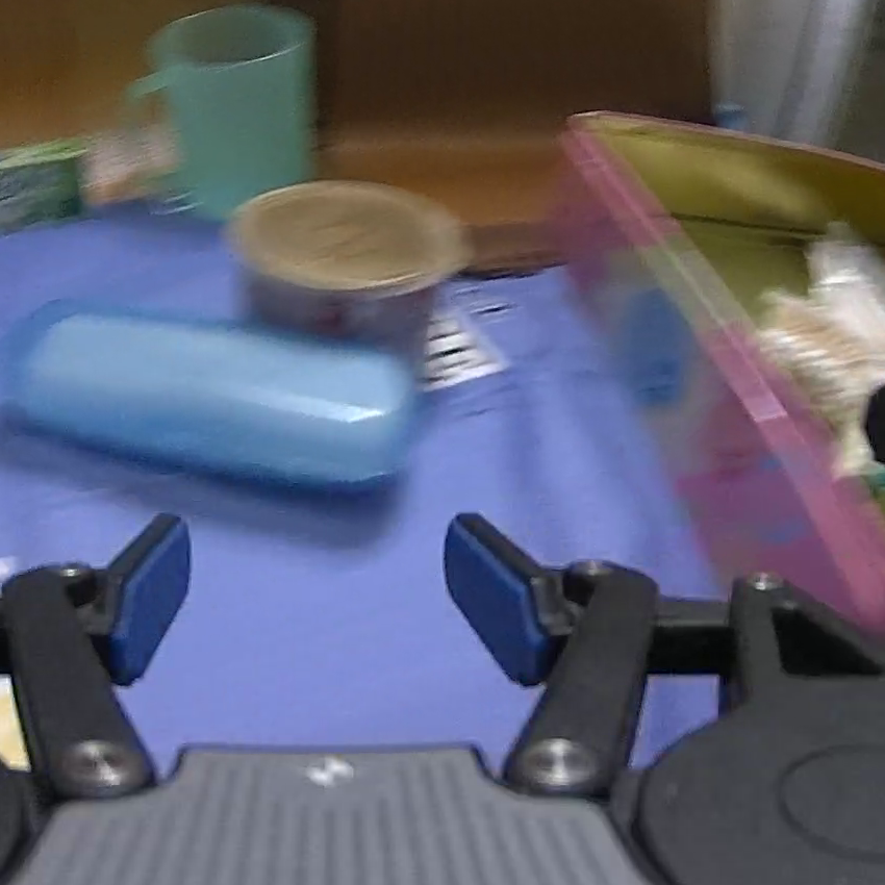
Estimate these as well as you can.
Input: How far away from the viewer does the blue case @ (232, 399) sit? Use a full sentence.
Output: The z-distance from the camera to the blue case @ (232, 399) is 25.2 centimeters.
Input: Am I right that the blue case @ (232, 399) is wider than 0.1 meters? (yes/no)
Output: no
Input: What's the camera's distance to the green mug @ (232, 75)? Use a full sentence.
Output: The range from the camera to the green mug @ (232, 75) is 36.9 centimeters.
